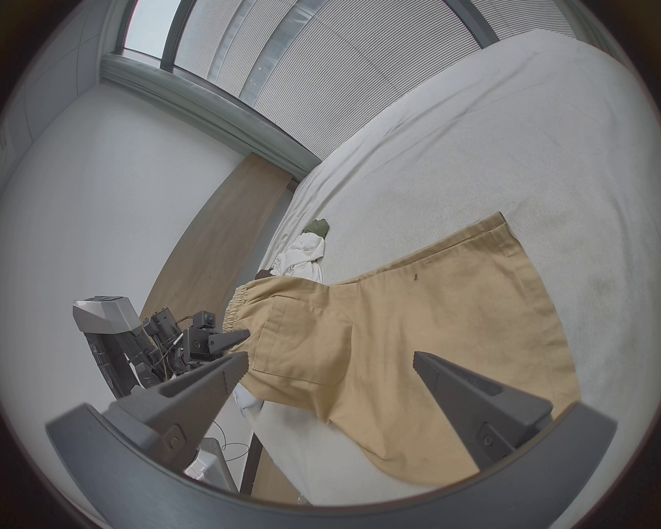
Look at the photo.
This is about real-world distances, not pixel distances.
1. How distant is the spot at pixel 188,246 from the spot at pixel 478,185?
Approx. 1175 millimetres
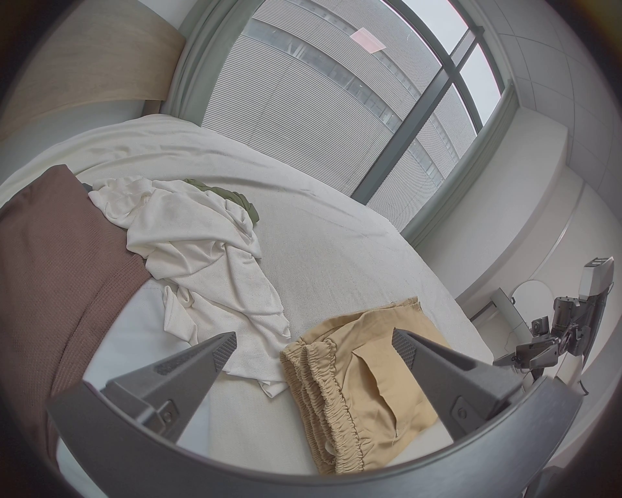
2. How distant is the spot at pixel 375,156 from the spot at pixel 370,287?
Approx. 1303 millimetres
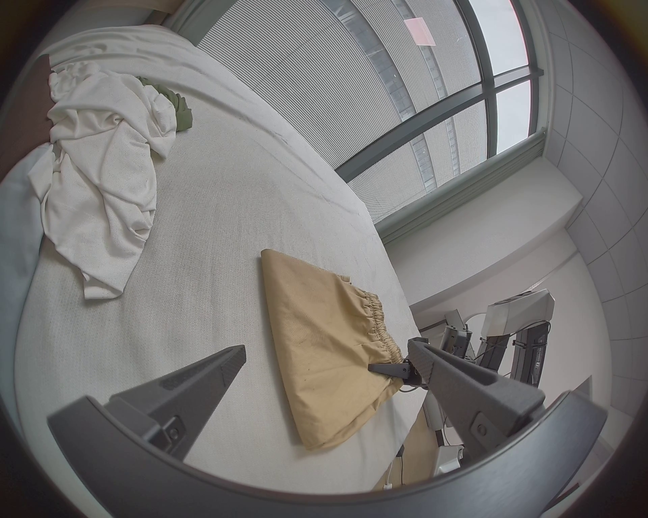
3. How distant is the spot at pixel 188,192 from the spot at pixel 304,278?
Approx. 198 millimetres
